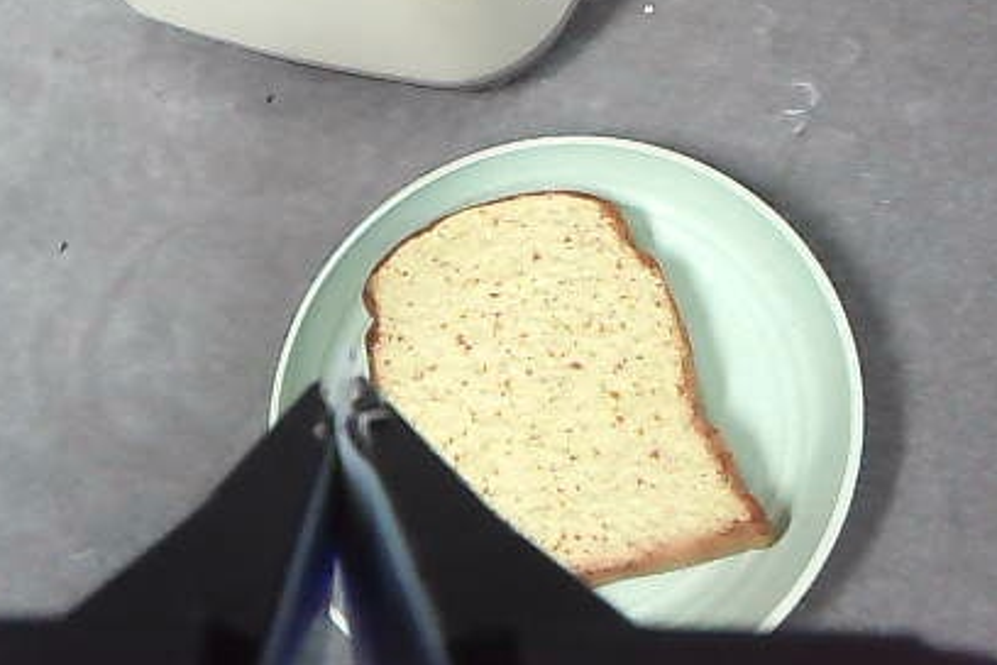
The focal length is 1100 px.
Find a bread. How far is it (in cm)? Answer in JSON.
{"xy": [526, 341], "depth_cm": 39.2}
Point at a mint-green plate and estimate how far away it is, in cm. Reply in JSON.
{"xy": [753, 297], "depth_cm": 38.2}
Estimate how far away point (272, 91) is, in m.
0.523
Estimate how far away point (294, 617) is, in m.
0.090
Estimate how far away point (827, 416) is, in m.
0.345
